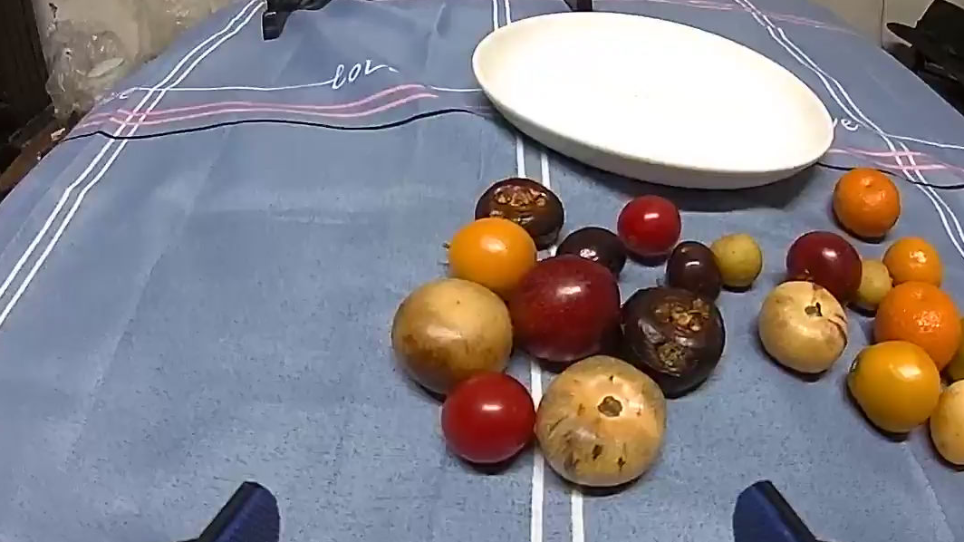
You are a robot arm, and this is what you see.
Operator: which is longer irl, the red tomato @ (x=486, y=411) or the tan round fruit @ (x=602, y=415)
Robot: The tan round fruit.
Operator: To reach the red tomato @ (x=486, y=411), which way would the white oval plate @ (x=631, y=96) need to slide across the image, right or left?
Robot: Left.
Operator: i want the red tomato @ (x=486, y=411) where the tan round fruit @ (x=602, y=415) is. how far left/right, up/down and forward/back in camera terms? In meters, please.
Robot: Right 0.04 meters, then down 0.00 meters, then back 0.00 meters.
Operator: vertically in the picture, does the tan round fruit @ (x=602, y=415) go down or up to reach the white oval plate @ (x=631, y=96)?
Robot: Up.
